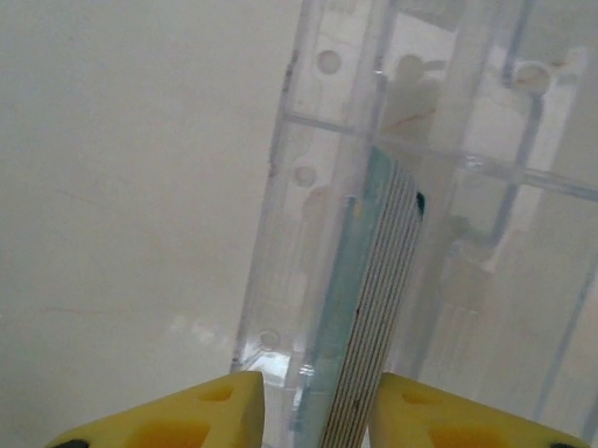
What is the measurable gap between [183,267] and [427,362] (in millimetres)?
94

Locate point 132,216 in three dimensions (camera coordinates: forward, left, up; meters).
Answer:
(0.167, 0.060, 0.003)

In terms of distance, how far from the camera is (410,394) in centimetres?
7.9

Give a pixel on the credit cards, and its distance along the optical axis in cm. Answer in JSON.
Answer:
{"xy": [378, 300], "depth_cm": 8.2}

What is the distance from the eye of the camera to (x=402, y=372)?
6.40 inches

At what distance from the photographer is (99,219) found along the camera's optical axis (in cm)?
17.0

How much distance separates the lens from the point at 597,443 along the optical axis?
15.5 centimetres

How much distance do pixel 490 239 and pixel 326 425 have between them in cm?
9.0

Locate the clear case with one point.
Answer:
[463, 181]

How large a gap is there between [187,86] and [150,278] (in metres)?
0.07

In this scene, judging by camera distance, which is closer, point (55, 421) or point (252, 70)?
point (252, 70)

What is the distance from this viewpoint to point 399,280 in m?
0.08

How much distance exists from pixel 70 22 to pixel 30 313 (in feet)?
0.37

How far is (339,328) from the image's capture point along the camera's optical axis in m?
0.08

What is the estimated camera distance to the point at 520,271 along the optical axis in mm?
148

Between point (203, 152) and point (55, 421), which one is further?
point (55, 421)

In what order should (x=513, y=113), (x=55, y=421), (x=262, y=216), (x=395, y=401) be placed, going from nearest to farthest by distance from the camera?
(x=395, y=401), (x=513, y=113), (x=262, y=216), (x=55, y=421)

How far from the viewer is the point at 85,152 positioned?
0.17 m

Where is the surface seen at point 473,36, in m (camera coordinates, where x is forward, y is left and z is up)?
(0.136, -0.052, 0.056)
